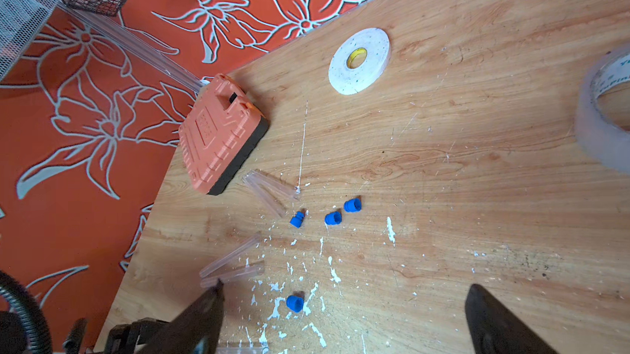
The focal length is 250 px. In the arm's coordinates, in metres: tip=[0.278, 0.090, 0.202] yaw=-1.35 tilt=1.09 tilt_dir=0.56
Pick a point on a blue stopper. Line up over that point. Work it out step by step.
Blue stopper: pixel (352, 206)
Going straight down, the gripper lands at: (455, 307)
Error right in the picture ≈ -0.103 m
Error up in the picture ≈ 0.107 m
Picture right, in the arm's axes = (cos(yaw), sin(yaw)) = (cos(-1.35), sin(-1.35)) = (0.219, -0.976)
Picture up, in the arm's axes = (-sin(yaw), cos(yaw)) = (0.976, 0.219)
Move = error right × picture right + error up × picture up = -0.103 × (0.219, -0.976) + 0.107 × (0.976, 0.219) = (0.082, 0.124) m
Target = tip + move = (0.278, 0.090) + (0.082, 0.124) = (0.360, 0.214) m
Distance to move = √(0.082² + 0.124²) = 0.149 m
Lined up before moving (within 0.02 m)? 0.149 ≥ 0.02, so no
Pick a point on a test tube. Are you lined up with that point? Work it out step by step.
Test tube: pixel (250, 242)
Going straight down, the gripper lands at: (455, 307)
Error right in the picture ≈ -0.310 m
Error up in the picture ≈ 0.089 m
Picture right, in the arm's axes = (cos(yaw), sin(yaw)) = (cos(-1.35), sin(-1.35)) = (0.219, -0.976)
Picture up, in the arm's axes = (-sin(yaw), cos(yaw)) = (0.976, 0.219)
Move = error right × picture right + error up × picture up = -0.310 × (0.219, -0.976) + 0.089 × (0.976, 0.219) = (0.019, 0.322) m
Target = tip + move = (0.278, 0.090) + (0.019, 0.322) = (0.297, 0.412) m
Distance to move = √(0.019² + 0.322²) = 0.323 m
Lined up (within 0.02 m)? 0.323 ≥ 0.02, so no
